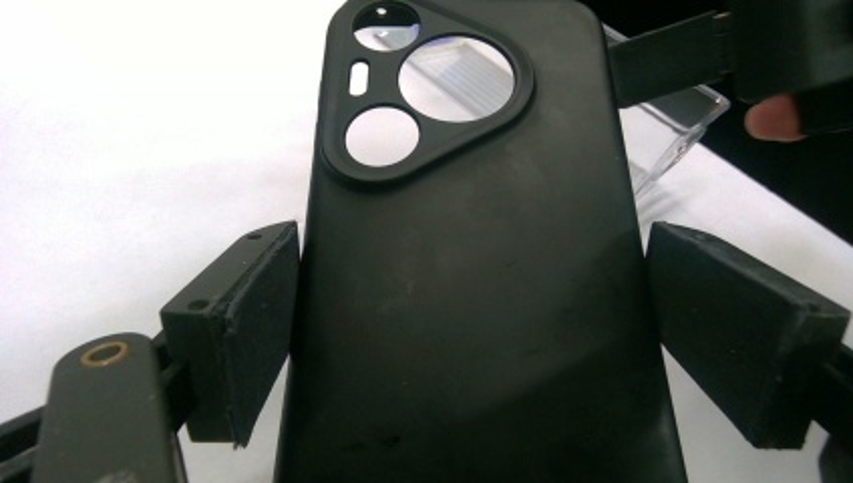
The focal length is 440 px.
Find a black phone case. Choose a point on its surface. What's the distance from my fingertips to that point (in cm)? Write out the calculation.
Where the fingertips would meet: at (465, 249), depth: about 11.2 cm
Black phone case: at (475, 375), depth: about 8.2 cm
Forward = object depth - fingertip depth = 8.2 - 11.2 = -3.0 cm
Right of the fingertips: about -0.1 cm
Down from the fingertips: about 2.3 cm
Straight-line distance = sqrt(forward^2 + right^2 + down^2) = sqrt((-3.0)^2 + (-0.1)^2 + 2.3^2) = 3.8 cm
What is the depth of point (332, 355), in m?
0.09
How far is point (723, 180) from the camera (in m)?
0.38
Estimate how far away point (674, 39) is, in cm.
15.4
